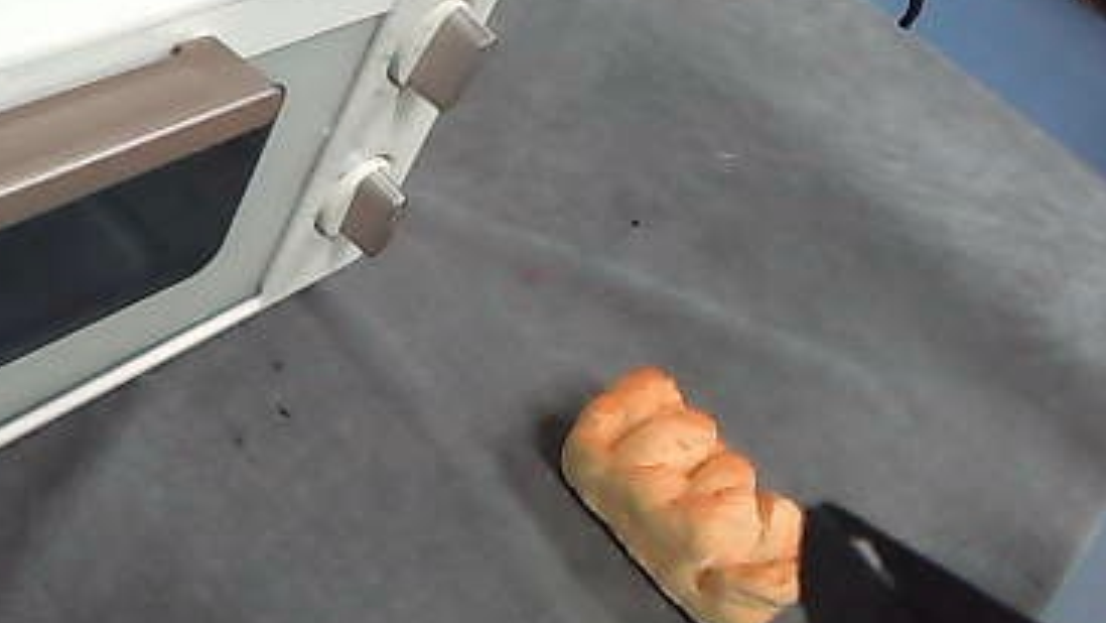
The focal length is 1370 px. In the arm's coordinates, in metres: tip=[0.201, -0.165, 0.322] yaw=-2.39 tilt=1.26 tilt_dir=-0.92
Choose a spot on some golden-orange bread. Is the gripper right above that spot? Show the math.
Golden-orange bread: pixel (717, 539)
Spot straight below the gripper: below the image
Gap right in the image ≈ 0.210 m
Gap up in the image ≈ 0.238 m
Image right, in the arm's axes = (cos(yaw), sin(yaw)) = (cos(-2.39), sin(-2.39)) = (-0.731, -0.683)
Image up, in the arm's axes = (-sin(yaw), cos(yaw)) = (0.683, -0.731)
Move = gap right × image right + gap up × image up = 0.210 × (-0.731, -0.683) + 0.238 × (0.683, -0.731) = (0.009, -0.317) m
Target = tip + move = (0.201, -0.165) + (0.009, -0.317) = (0.210, -0.482) m
Distance to move = √(0.009² + (-0.317)²) = 0.317 m
Lined up (within 0.02 m)? 0.317 ≥ 0.02, so no
